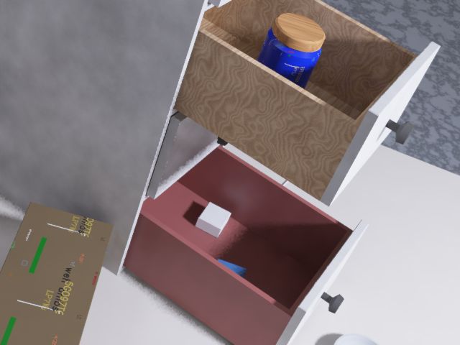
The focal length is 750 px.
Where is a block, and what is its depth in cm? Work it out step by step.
Location: (213, 219)
Edge pixels: (201, 213), (224, 225)
Span in pixels = sqrt((224 - 201)^2 + (225 - 213)^2) = 26 px
Actual span: about 3.9 cm
Depth = focal length * actual span / span in pixels = 750 * 3.9 / 26 = 112.5 cm
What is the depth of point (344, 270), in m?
1.174
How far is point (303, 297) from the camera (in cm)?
94.7
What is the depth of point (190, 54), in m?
0.802
